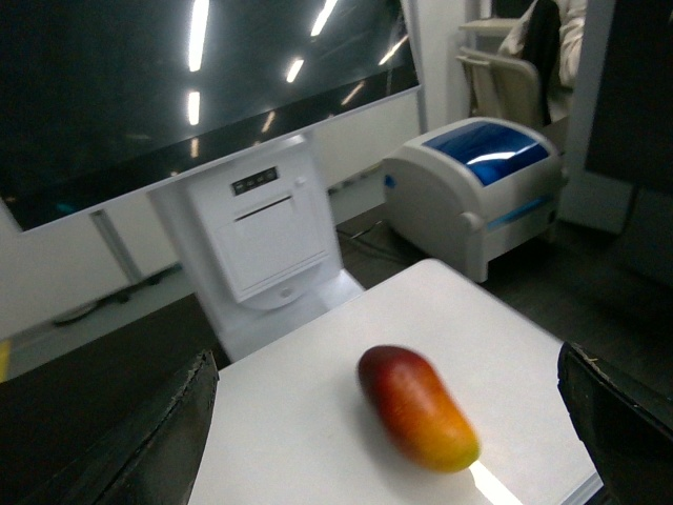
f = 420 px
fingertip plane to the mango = 13.8 cm
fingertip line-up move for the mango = right: 4.3 cm, then down: 18.0 cm
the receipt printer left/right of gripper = left
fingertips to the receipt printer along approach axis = 31.7 cm
